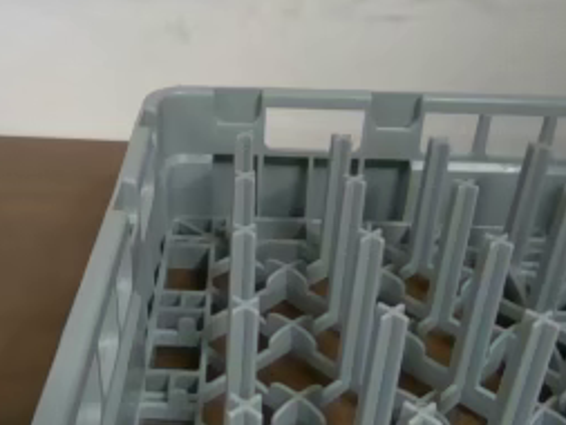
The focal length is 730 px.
point <453, 303> distance to camera = 402 millimeters
point <334, 115> depth (from camera) = 530 millimeters
Euclidean point <193, 54>–point <265, 262> = 233 millimeters
deeper of point <542, 83> and point <265, 262> = point <542, 83>
point <453, 303> ↔ point <244, 41> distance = 290 millimeters
point <347, 119> camera depth = 531 millimeters
